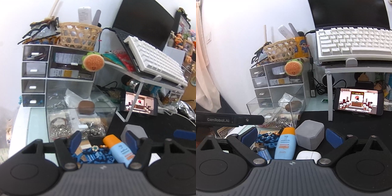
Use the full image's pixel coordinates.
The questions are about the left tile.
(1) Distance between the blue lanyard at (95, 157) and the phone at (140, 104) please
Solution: 28.6 cm
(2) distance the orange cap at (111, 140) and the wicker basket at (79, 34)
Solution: 26.1 cm
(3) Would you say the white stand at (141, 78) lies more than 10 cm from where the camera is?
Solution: yes
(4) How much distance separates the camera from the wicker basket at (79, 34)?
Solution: 24.4 cm
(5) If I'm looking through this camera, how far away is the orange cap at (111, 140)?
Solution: 22.6 cm
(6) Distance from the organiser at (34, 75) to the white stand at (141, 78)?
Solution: 29.6 cm
